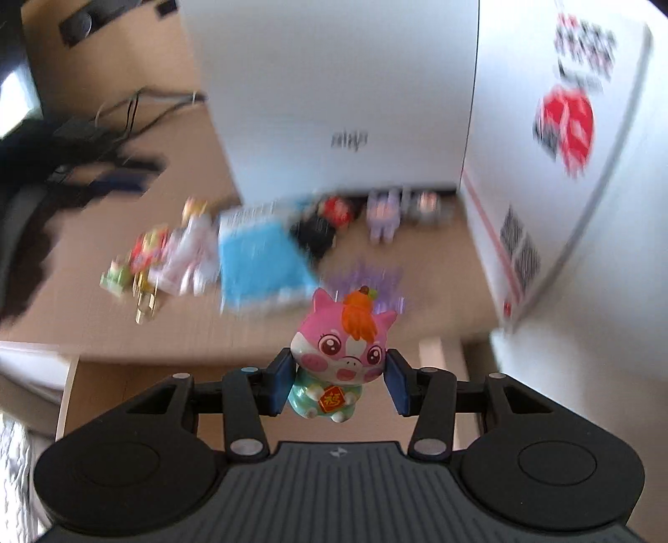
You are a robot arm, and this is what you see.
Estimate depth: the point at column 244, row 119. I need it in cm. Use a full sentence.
The camera sees the point at column 244, row 119 at a depth of 22.4 centimetres.
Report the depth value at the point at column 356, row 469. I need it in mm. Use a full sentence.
The point at column 356, row 469 is at a depth of 51 millimetres.
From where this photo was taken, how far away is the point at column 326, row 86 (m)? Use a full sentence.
Measured from the camera, the point at column 326, row 86 is 0.207 metres away.
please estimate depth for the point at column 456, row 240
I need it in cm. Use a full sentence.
From the viewpoint of this photo, the point at column 456, row 240 is 25.5 centimetres away.
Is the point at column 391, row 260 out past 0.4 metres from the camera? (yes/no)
no
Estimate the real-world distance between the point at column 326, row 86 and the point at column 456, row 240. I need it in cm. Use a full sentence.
A string stretched from the point at column 326, row 86 to the point at column 456, row 240 would measure 16.7 centimetres.
